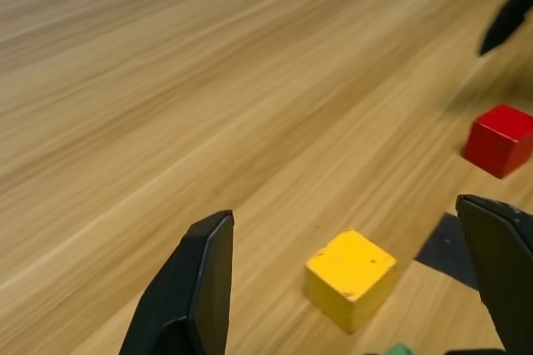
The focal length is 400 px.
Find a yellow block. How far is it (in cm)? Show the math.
Position in the image: (350, 280)
Edge pixels: (322, 309), (375, 245)
Apparent size = sqrt((375 - 322)**2 + (309 - 245)**2) = 83 px
Real size ~ 5.1 cm
Distance from the camera = focal length * real size / apparent size = 400 * 5.1 / 83 = 24.6 cm
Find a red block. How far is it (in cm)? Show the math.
Position in the image: (504, 136)
Edge pixels: (486, 170), (516, 110)
Apparent size = sqrt((516 - 486)**2 + (170 - 110)**2) = 67 px
Real size ~ 5.3 cm
Distance from the camera = focal length * real size / apparent size = 400 * 5.3 / 67 = 31.6 cm
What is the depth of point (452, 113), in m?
0.40
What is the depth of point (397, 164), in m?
0.35
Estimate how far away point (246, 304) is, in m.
0.26
